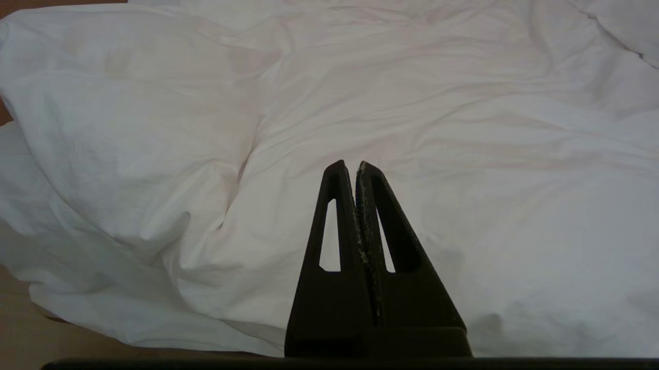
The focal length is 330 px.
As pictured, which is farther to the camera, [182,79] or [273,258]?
[182,79]

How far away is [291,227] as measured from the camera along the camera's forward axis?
35.1cm

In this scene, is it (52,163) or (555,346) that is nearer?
(555,346)

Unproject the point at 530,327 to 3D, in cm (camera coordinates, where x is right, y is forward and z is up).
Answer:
(19.6, 32.2, -13.8)

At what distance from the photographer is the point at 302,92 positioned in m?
0.539

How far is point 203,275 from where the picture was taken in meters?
0.354

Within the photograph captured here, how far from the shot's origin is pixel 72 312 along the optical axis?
1.946ft

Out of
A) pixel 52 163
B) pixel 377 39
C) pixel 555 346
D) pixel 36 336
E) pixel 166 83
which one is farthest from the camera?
pixel 36 336

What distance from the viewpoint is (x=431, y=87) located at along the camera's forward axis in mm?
593

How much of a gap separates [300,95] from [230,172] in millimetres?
207

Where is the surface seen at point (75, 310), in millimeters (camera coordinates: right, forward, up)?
(-456, 592, -223)

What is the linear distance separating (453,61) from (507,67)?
0.112 m

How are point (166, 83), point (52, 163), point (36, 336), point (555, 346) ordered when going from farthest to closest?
point (36, 336)
point (166, 83)
point (52, 163)
point (555, 346)

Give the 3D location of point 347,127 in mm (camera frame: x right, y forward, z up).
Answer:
(24, 476, 85)

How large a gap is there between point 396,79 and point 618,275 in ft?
1.401

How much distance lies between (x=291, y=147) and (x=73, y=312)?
1.711 feet

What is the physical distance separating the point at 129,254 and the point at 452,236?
0.446m

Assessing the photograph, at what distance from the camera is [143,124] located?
1.267 feet

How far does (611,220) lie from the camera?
14.01 inches

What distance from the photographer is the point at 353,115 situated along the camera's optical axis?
50.2 cm

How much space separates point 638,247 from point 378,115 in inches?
13.55

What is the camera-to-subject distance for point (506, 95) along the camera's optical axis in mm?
517

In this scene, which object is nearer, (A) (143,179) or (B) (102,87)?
(A) (143,179)
